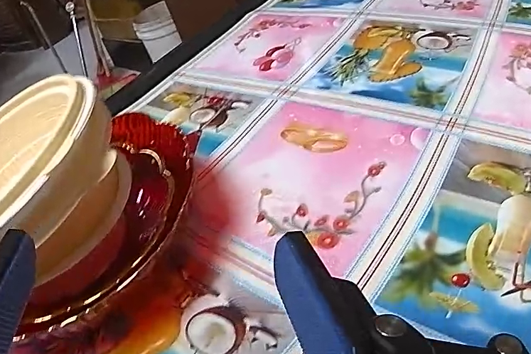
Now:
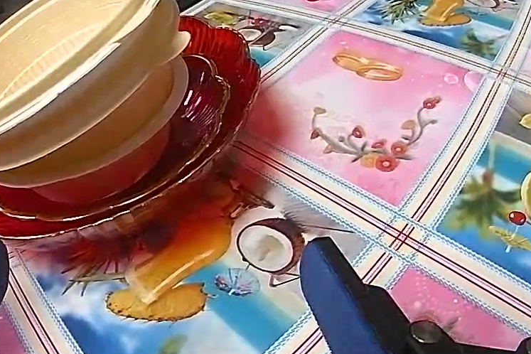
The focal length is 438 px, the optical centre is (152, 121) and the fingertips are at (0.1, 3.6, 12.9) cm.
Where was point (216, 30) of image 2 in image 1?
[160, 126]
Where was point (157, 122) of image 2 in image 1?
[106, 225]
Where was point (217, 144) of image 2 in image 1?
[160, 241]
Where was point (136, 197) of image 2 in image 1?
[96, 295]
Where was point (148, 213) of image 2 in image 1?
[109, 307]
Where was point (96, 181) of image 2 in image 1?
[61, 282]
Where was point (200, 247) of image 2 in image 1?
[154, 336]
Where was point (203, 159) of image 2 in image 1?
[146, 261]
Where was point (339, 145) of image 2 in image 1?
[283, 226]
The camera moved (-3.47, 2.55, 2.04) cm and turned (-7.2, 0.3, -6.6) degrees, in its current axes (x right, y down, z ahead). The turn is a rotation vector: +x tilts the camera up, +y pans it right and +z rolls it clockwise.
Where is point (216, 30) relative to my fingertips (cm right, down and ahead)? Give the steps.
Same point in image 1: (160, 126)
Lens distortion: small
Without the rotation = (160, 126) rotated by (7.2, -0.3, 6.6) degrees = (160, 72)
Parallax in x = 160 − 216 = -56 px
Pixels from centre = 160 − 152 = 8 px
Depth = (focal length × move right − pixels from centre × move ahead) / parallax = (438 × (-3.47) − 8 × 2.04) / (-56) = (-1519.86 − 16.32) / (-56) = -1536.18 / (-56) = 27.4 cm
Right of the camera = (x − centre x) × depth / focal length = (216 − 152) × 27.4 / 438 = 4.0 cm
Down from the camera = (y − centre y) × depth / focal length = (30 − 121) × 27.4 / 438 = -5.7 cm
Offset = (right, down, depth) − fingertips = (4.0, -5.7, 27.4) − (0.1, 3.6, 12.9) = (3.9, -9.3, 14.5) cm
Between the fingers? no
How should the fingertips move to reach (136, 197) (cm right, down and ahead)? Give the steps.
Same point in image 1: (96, 295)
Lens distortion: too large to triangulate
Depth by eye ≈ 19.8 cm
Right of the camera = (x − centre x) × depth / focal length = (136 − 152) × 19.8 / 438 = -0.7 cm
Down from the camera = (y − centre y) × depth / focal length = (197 − 121) × 19.8 / 438 = 3.4 cm
Offset = (right, down, depth) − fingertips = (-0.7, 3.4, 19.8) − (0.1, 3.6, 12.9) = (-0.8, -0.2, 6.9) cm
Between the fingers? no
